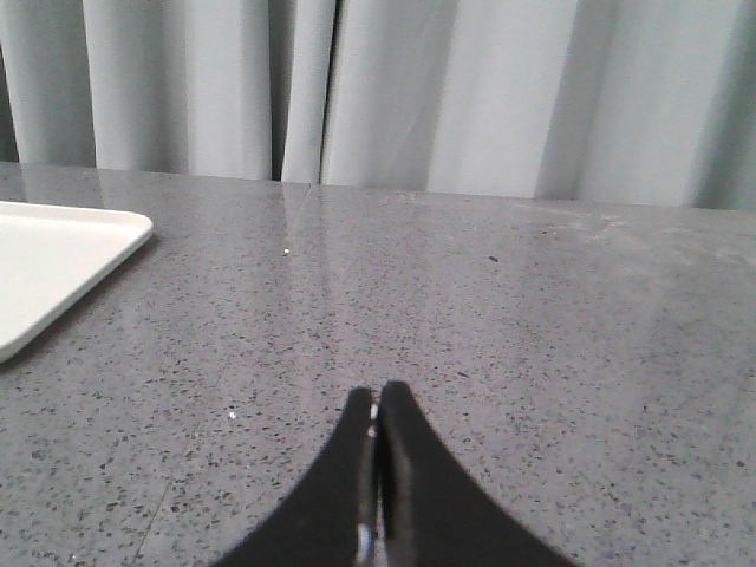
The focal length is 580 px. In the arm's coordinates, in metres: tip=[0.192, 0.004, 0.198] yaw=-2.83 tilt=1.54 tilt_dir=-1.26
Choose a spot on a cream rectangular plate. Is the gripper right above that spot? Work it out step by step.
Cream rectangular plate: at (53, 266)
Going straight down, the gripper lands: below the picture
Error right in the picture ≈ -0.215 m
Error up in the picture ≈ 0.259 m
Picture right, in the arm's axes = (cos(yaw), sin(yaw)) = (cos(-2.83), sin(-2.83)) = (-0.952, -0.307)
Picture up, in the arm's axes = (-sin(yaw), cos(yaw)) = (0.307, -0.952)
Move = error right × picture right + error up × picture up = -0.215 × (-0.952, -0.307) + 0.259 × (0.307, -0.952) = (0.284, -0.181) m
Target = tip + move = (0.192, 0.004) + (0.284, -0.181) = (0.476, -0.177) m
Distance to move = √(0.284² + (-0.181)²) = 0.337 m
Lined up (within 0.02 m)? 0.337 ≥ 0.02, so no
